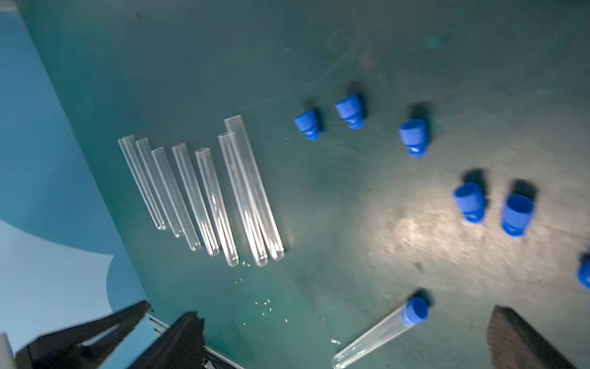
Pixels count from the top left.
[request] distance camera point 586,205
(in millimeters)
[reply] Somewhere near 149 millimeters.
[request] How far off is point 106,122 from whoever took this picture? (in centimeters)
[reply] The camera is 59.5 centimeters from point 106,122.
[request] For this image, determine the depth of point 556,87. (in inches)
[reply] 5.4 inches or so.
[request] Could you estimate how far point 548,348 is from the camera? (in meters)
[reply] I'd say 0.075 meters.
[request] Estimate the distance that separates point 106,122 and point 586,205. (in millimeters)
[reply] It comes to 654 millimeters.
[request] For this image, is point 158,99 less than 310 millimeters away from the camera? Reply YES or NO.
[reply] NO
